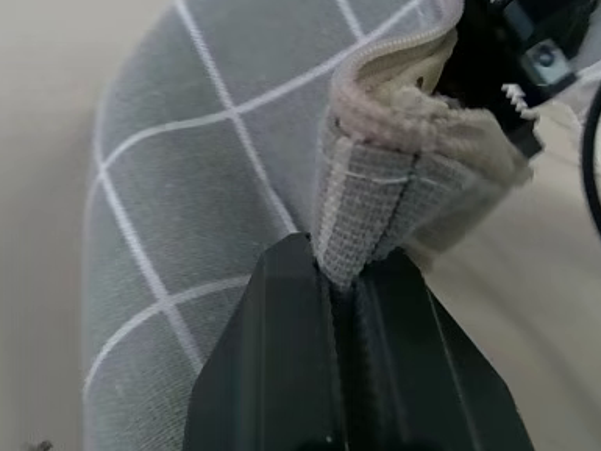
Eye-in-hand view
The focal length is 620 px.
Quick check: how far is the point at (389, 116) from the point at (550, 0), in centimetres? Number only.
10.1
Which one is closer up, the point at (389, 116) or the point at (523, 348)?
point at (389, 116)
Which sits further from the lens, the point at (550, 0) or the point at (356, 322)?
point at (550, 0)
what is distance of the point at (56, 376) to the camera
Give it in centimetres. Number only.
12.9
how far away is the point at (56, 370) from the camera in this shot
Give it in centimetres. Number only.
13.0
